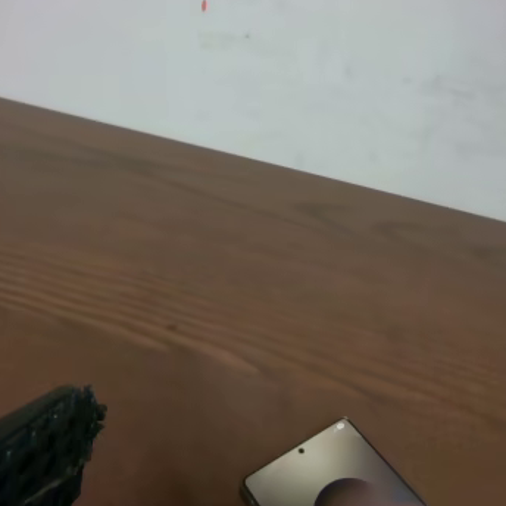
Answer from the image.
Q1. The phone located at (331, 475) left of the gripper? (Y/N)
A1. N

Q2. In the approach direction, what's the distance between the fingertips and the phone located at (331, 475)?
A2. The axial distance from the jaws to the phone located at (331, 475) is 4.1 inches.

